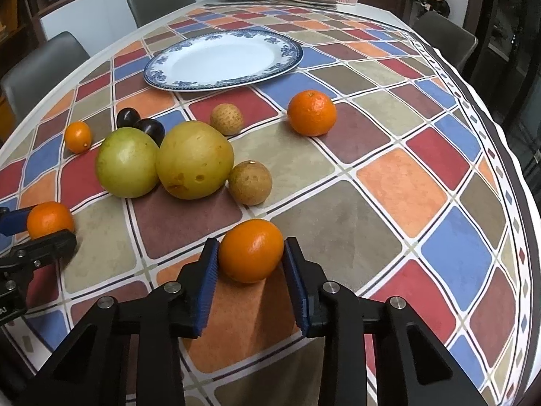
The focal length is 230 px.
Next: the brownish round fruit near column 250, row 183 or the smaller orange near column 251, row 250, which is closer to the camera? smaller orange
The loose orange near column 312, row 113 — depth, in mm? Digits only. 161
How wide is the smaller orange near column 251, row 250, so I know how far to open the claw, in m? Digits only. 0.035
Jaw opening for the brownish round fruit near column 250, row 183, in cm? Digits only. 2.6
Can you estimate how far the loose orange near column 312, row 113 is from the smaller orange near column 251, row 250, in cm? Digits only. 11.1
